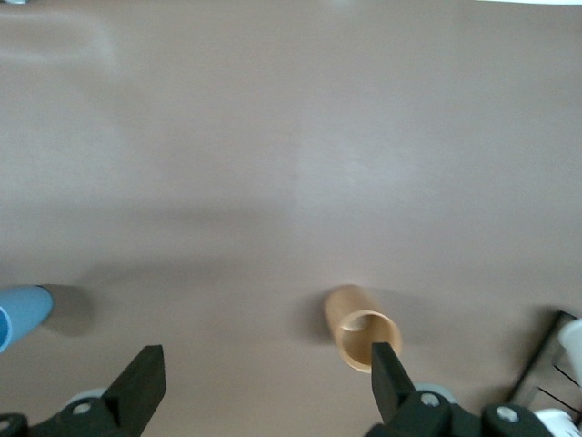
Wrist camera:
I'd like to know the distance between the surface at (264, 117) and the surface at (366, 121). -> Around 15.6 cm.
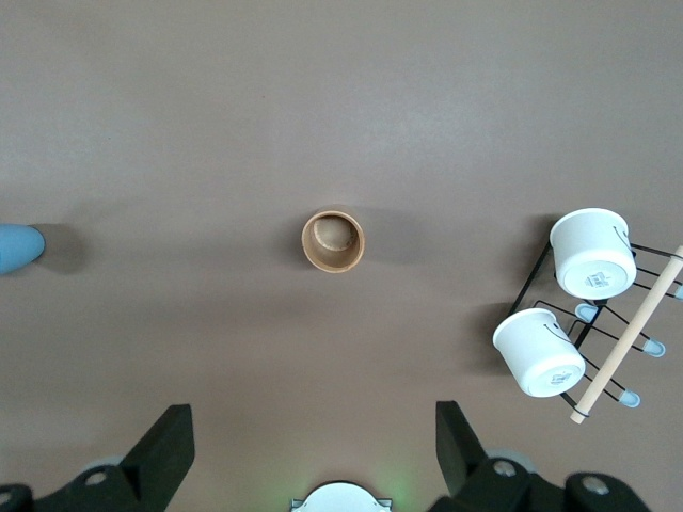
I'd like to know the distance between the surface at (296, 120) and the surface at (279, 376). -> Around 41.8 cm.
